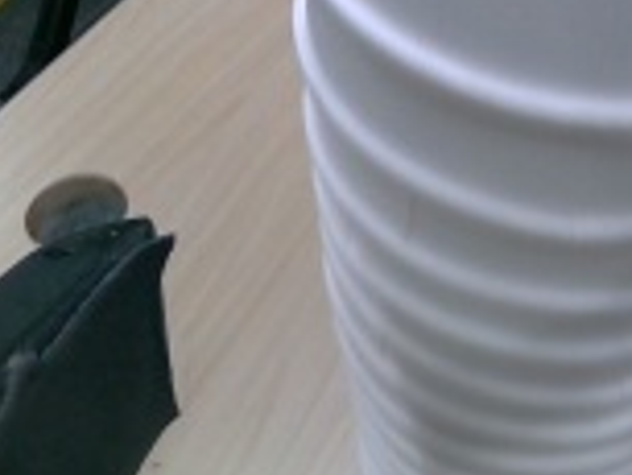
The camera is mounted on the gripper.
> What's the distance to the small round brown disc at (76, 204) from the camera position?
The small round brown disc at (76, 204) sits about 478 mm away.
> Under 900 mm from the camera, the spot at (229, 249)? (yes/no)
Yes
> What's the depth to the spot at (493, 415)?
Somewhere near 161 mm.
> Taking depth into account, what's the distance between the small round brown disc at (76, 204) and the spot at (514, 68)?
I'd say 402 mm.
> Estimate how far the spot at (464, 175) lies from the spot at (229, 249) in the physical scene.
They're about 342 mm apart.
